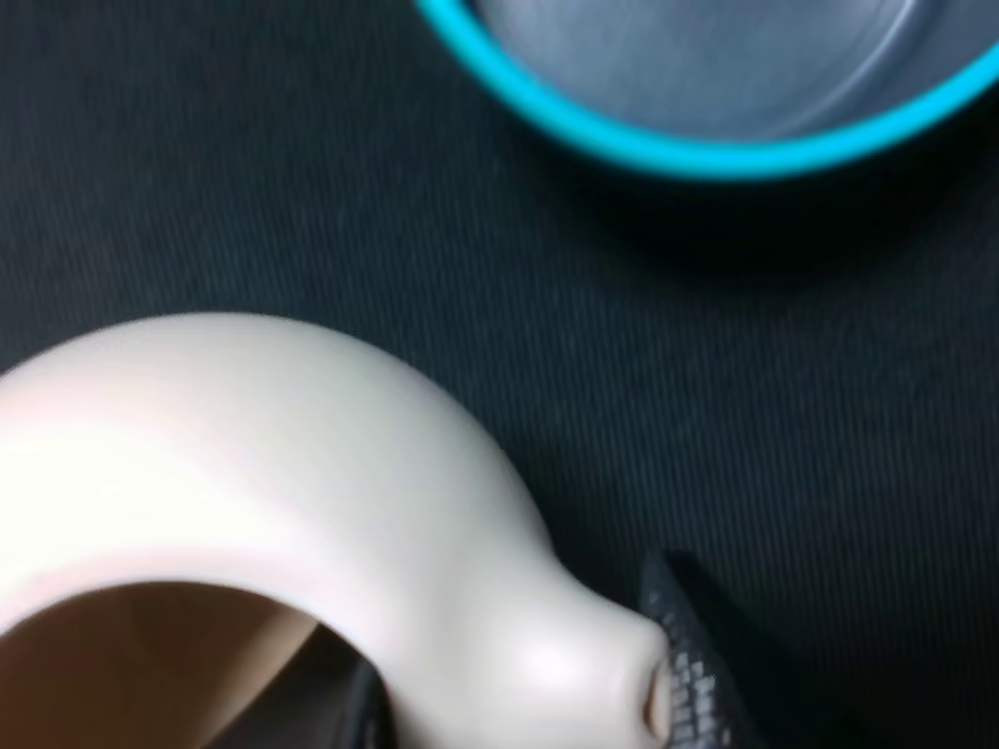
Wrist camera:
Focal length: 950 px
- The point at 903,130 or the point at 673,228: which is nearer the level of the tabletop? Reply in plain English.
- Of the point at 903,130 and the point at 673,228, the point at 673,228 is lower.
